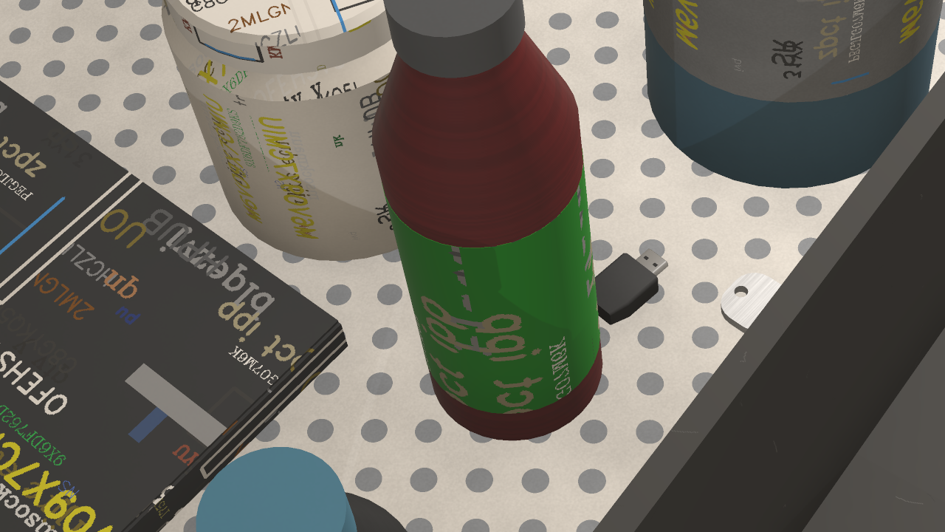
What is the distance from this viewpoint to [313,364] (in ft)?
1.653

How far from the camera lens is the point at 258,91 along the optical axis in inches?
18.38

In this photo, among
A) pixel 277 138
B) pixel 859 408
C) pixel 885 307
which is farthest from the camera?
pixel 277 138

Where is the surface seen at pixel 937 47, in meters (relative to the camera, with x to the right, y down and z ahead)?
(0.148, -0.069, 0.554)

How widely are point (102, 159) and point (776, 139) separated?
209 mm

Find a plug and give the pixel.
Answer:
[627, 285]

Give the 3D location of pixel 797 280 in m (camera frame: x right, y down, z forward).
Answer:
(0.068, 0.003, 0.366)

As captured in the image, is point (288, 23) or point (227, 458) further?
point (227, 458)

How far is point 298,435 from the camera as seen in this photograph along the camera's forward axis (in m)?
0.498

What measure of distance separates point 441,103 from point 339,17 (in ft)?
0.251

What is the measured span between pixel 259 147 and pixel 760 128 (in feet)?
0.476

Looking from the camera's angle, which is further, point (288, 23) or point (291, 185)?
point (291, 185)

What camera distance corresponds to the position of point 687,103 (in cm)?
51.9

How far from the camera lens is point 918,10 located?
485 mm

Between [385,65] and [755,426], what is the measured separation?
153mm

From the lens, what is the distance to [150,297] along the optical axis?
516mm

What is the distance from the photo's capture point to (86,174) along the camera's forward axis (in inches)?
21.52

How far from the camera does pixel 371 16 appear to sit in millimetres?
455
